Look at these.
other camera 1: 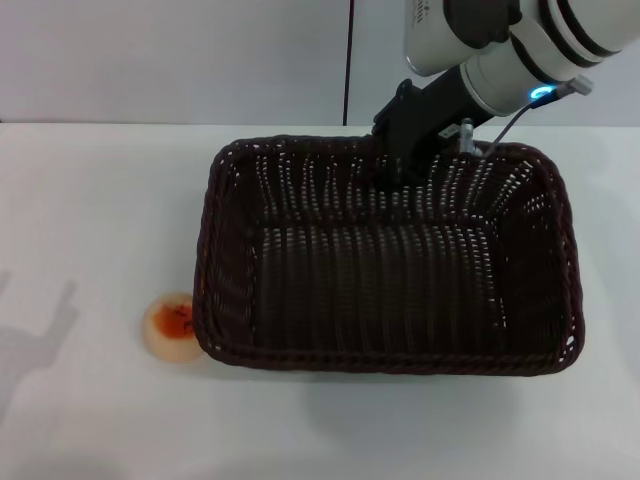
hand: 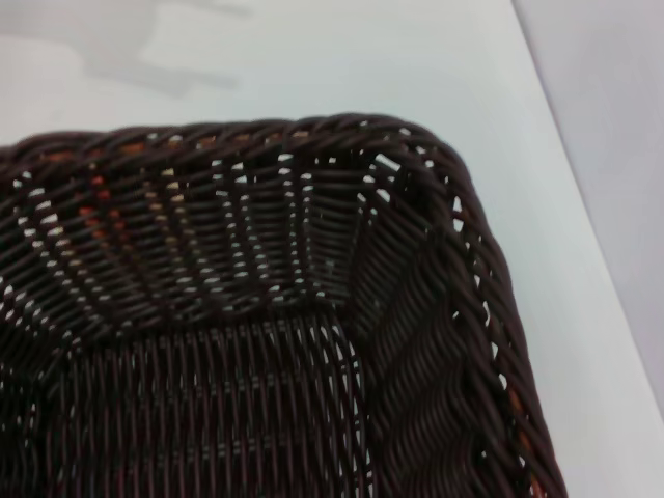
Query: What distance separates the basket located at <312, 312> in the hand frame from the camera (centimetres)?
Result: 35.9
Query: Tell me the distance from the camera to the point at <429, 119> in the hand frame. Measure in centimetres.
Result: 41.6
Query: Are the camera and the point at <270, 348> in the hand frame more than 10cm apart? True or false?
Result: True
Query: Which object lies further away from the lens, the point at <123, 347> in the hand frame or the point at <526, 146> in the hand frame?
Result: point at <526, 146> in the hand frame
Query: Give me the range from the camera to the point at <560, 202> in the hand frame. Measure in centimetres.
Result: 39.1
